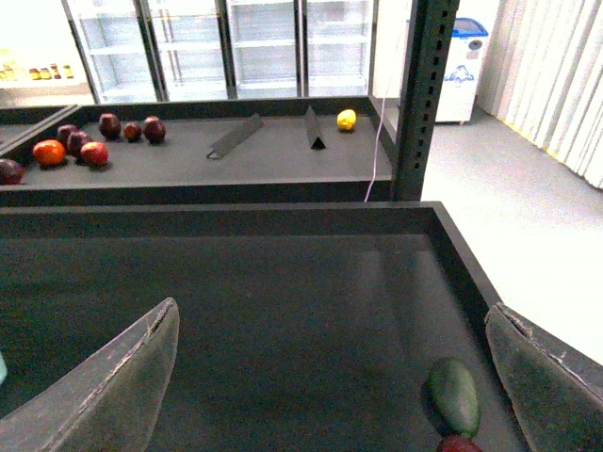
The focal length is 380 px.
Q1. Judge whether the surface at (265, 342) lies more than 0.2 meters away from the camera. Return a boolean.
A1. true

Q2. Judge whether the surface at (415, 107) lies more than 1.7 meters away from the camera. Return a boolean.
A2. false

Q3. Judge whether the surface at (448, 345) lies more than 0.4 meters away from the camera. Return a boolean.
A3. true

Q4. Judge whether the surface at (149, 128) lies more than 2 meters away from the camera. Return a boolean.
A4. false

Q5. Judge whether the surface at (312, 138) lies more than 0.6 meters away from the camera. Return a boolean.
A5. true

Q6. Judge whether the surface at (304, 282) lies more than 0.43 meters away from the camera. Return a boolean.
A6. true

